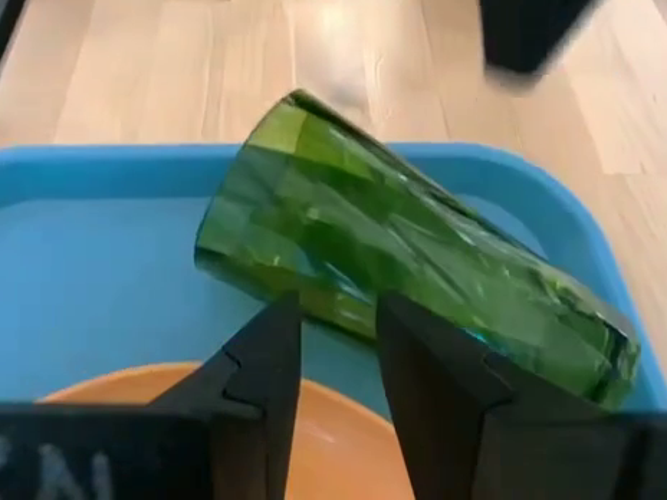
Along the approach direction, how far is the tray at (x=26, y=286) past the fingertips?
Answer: About 11.1 cm
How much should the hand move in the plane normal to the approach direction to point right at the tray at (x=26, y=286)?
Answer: 14.2 cm left, 4.5 cm down
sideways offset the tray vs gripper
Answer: 14.2 cm left
